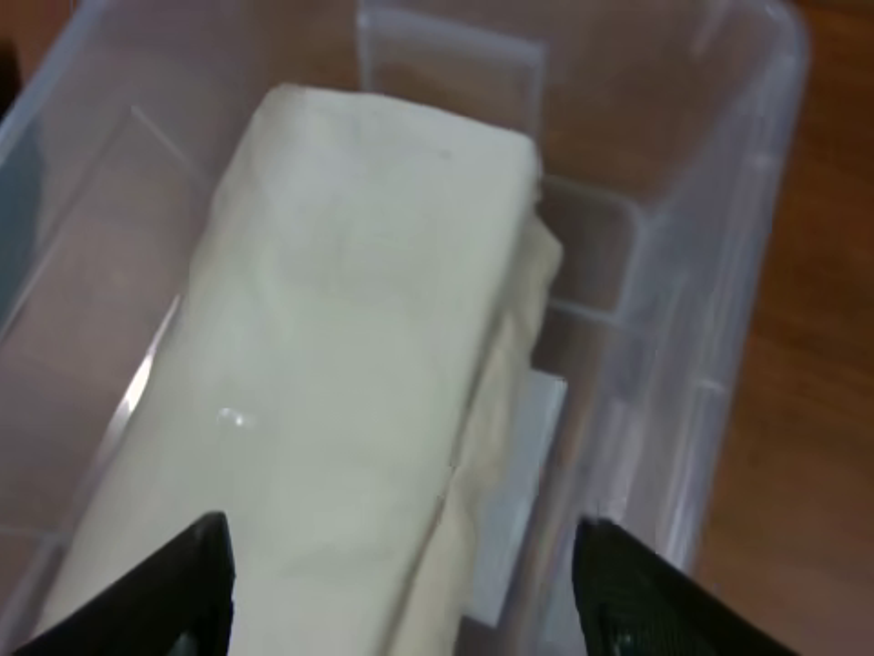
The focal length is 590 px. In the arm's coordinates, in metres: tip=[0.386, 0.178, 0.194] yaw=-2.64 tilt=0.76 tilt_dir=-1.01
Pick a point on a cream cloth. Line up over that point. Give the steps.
Cream cloth: pixel (334, 367)
Going straight down, the gripper lands at: (437, 536)
Gap right in the picture ≈ -0.044 m
Gap up in the picture ≈ 0.067 m
Picture right, in the arm's axes = (cos(yaw), sin(yaw)) = (cos(-2.64), sin(-2.64)) = (-0.877, -0.481)
Picture up, in the arm's axes = (-sin(yaw), cos(yaw)) = (0.481, -0.877)
Move = gap right * picture right + gap up * picture up = -0.044 * (-0.877, -0.481) + 0.067 * (0.481, -0.877) = (0.071, -0.038) m
New position = tip + move = (0.386, 0.178) + (0.071, -0.038) = (0.457, 0.140) m
Length of the move = sqrt(0.071^2 + (-0.038)^2) = 0.081 m
Lined up before the move (within 0.02 m)? 0.081 >= 0.02, so no
